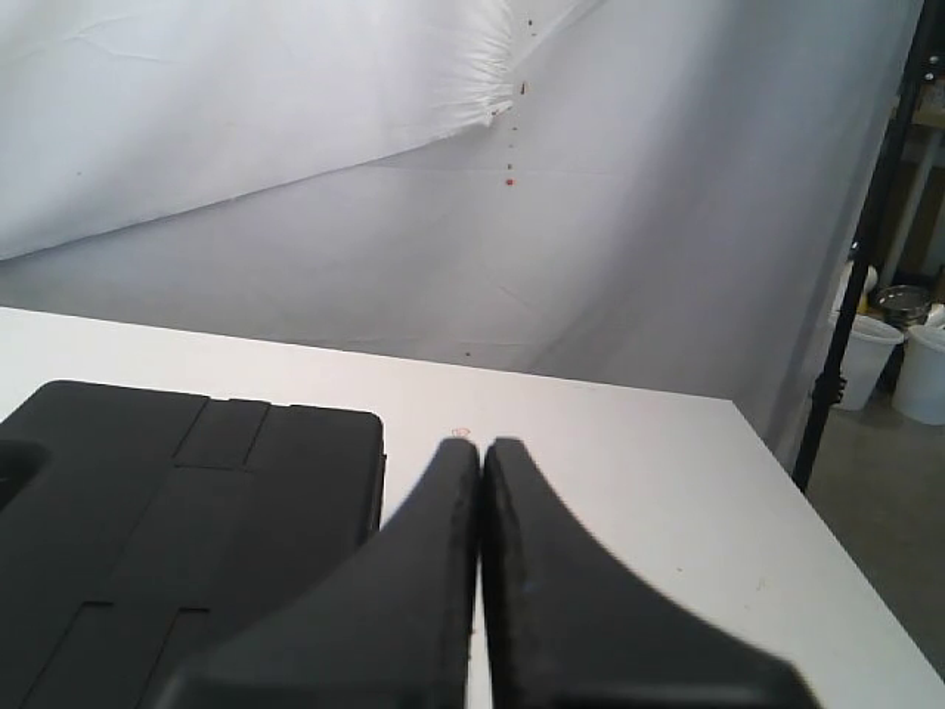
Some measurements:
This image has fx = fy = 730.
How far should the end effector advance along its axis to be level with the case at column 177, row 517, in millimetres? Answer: Roughly 211 mm.
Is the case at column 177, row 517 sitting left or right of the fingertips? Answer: Confirmed: left.
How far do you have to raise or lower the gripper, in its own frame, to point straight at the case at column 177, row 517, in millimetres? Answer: It's 144 mm down.
